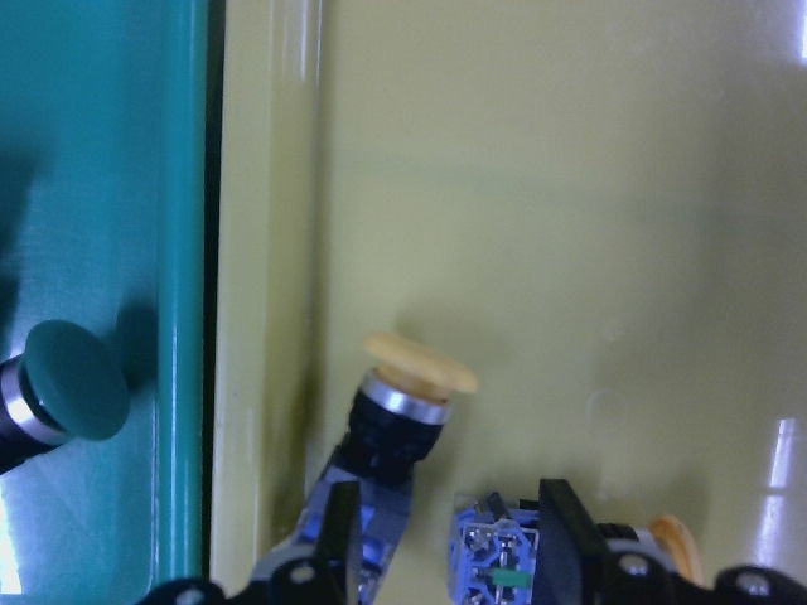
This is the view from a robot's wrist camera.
By how much, and which way, is the shallow green plastic tray at x=102, y=78 off to the side of the gripper? 112 millimetres left, approximately.
How much should the hand move up or down, in its own frame, to line up with the shallow green plastic tray at x=102, y=78? You need 127 millimetres up.
